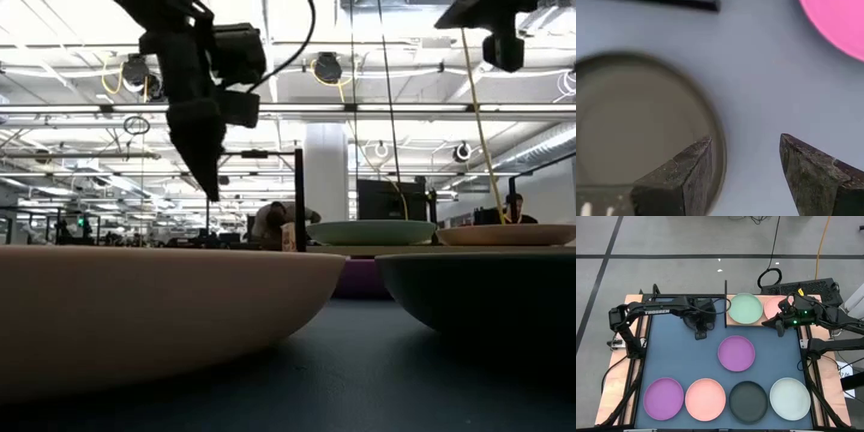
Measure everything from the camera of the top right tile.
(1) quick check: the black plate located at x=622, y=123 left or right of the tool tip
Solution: left
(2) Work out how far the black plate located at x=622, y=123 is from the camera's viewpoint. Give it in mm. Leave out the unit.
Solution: 202
